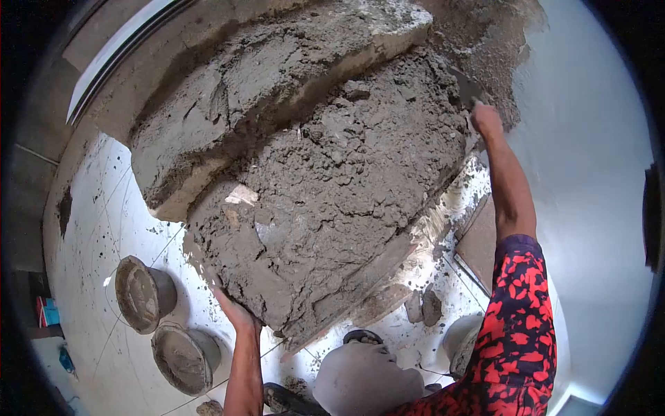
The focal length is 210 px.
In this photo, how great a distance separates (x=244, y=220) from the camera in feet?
1.36

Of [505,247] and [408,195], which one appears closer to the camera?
[505,247]

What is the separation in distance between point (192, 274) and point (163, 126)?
1.546ft

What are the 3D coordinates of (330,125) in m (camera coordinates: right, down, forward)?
(-0.005, -0.201, 0.442)

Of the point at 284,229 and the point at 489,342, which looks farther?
the point at 284,229

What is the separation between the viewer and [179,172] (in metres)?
0.33

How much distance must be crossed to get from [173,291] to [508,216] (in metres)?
0.92

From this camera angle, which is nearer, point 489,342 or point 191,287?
point 489,342

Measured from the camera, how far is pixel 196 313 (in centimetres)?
55.4

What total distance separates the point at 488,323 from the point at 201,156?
51.7 centimetres

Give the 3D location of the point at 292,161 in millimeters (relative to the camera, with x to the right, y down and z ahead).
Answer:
(-85, -116, 438)

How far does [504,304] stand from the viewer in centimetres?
16.8

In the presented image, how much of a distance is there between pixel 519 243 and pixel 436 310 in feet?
1.45

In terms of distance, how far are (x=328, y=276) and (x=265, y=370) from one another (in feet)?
1.49

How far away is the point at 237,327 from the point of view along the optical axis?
33.6 centimetres

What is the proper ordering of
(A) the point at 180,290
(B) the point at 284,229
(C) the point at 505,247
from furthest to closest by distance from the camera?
(A) the point at 180,290 > (B) the point at 284,229 > (C) the point at 505,247

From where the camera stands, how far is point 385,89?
48.0 centimetres

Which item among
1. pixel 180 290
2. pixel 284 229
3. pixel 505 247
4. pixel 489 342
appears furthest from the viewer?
pixel 180 290

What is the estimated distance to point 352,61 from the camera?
0.41 meters

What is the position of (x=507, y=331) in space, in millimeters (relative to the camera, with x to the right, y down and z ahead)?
(176, 115, 137)

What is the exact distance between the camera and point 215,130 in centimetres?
32.7

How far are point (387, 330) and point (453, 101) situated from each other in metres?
0.72

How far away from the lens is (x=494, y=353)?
12.8 centimetres
